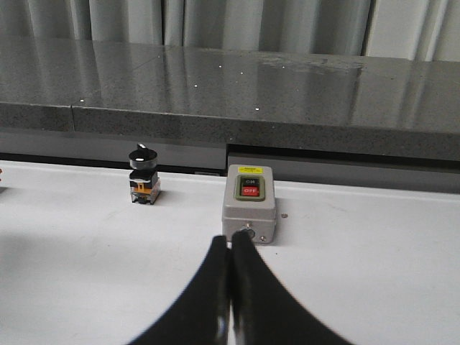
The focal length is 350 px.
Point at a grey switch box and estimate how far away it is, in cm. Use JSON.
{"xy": [249, 208], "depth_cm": 37.7}
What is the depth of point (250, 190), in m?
0.401
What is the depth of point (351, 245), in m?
0.406
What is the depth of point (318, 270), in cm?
36.8
